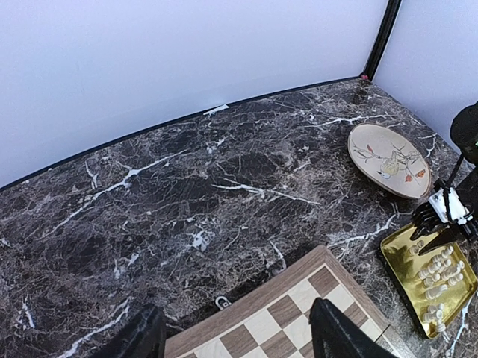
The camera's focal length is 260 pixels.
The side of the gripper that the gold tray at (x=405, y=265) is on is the right.
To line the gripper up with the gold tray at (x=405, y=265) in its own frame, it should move 10.3 in to the right and 6.3 in down.
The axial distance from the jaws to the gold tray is 6.8 in.
